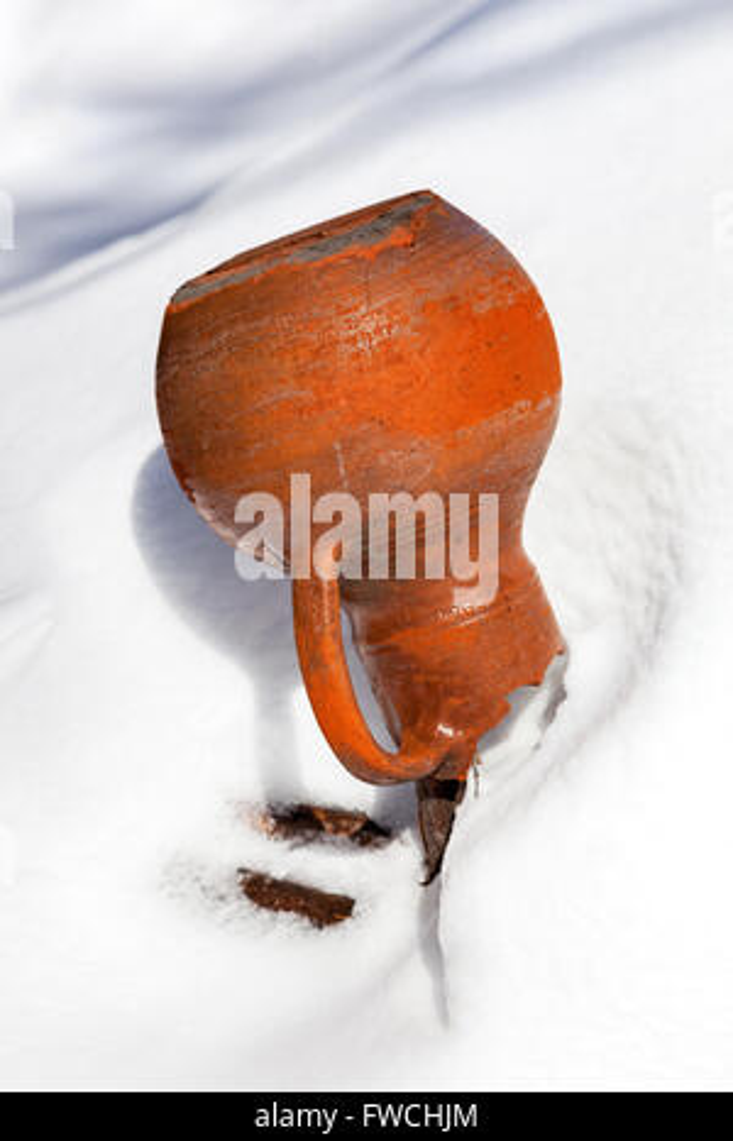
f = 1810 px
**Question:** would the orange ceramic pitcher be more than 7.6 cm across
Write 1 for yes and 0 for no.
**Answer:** 1

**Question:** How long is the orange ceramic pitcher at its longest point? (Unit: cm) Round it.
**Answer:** 22 cm

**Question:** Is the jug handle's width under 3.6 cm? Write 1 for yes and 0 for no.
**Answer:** 1

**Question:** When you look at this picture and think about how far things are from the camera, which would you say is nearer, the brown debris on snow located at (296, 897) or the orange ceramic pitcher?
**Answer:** The orange ceramic pitcher

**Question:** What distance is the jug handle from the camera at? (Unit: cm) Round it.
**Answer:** 74 cm

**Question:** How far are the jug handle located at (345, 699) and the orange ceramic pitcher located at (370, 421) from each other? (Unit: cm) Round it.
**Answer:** 12 cm

